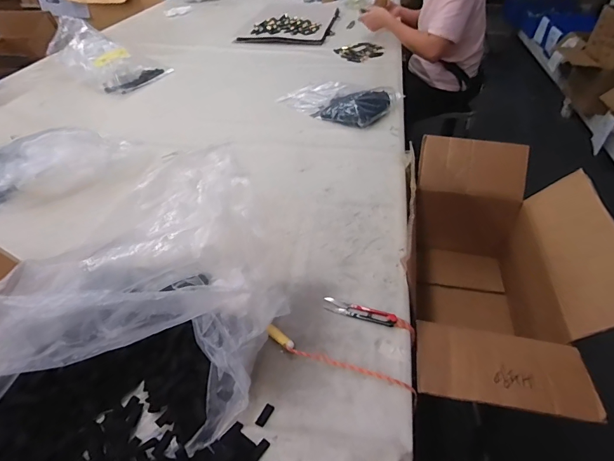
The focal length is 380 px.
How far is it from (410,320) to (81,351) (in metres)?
0.403

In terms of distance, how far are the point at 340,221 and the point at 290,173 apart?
7.59 inches

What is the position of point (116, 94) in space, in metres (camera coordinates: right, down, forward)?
(-0.565, -0.406, 1.157)

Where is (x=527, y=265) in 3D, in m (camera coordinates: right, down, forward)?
(0.469, 0.074, 0.785)

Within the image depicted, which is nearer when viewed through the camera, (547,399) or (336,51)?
(547,399)

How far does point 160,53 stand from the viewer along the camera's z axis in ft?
4.260

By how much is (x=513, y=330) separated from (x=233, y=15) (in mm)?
1882

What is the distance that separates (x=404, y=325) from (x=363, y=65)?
1057 millimetres

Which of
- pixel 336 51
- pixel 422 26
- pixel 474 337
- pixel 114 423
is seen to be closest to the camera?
pixel 114 423

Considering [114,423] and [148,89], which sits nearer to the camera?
[114,423]

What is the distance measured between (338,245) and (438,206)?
14.26 inches

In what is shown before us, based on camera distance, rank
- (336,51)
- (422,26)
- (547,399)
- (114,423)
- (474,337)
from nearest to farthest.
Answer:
(114,423), (547,399), (474,337), (336,51), (422,26)

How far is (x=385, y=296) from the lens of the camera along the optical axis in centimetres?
56.7

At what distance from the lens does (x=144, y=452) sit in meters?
0.397

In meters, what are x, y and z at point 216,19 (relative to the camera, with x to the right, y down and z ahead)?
(-0.449, -1.053, 1.913)

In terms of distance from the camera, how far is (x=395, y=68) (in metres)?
1.268

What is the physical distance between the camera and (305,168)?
811mm

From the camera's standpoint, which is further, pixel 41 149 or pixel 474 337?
pixel 41 149

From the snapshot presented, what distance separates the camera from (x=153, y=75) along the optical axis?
1.272m

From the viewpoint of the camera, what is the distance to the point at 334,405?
442mm

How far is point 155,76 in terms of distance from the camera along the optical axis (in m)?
1.274

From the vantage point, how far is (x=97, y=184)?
0.804 meters

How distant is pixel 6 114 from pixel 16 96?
0.226 ft
